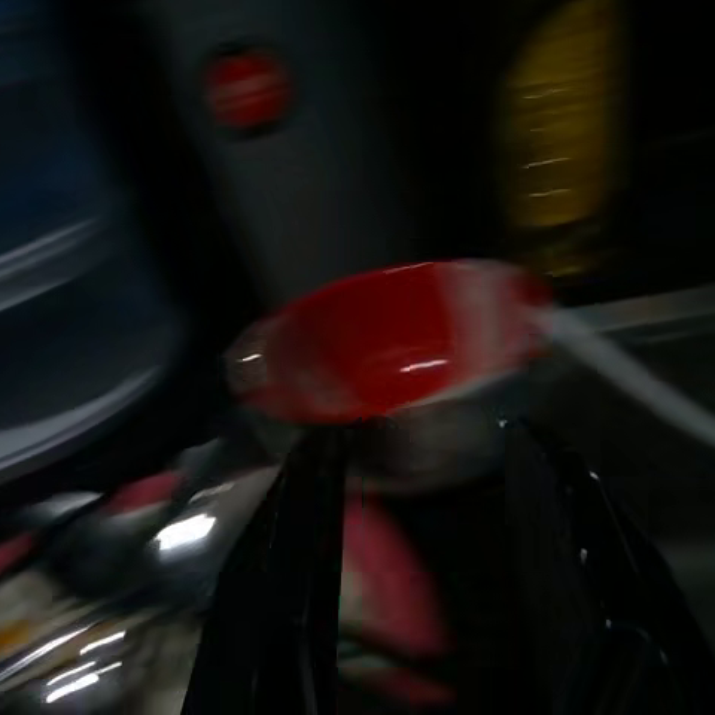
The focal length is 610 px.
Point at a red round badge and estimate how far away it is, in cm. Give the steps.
Pixel: (248, 88)
Edges: (206, 97), (289, 80)
Size in pixels = sqrt((289 - 206)**2 + (97 - 80)**2) = 85 px
True size ~ 4.5 cm
Depth = focal length * true size / size in pixels = 610 * 4.5 / 85 = 32.3 cm
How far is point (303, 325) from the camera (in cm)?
29.5
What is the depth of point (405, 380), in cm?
29.9
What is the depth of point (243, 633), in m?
0.065
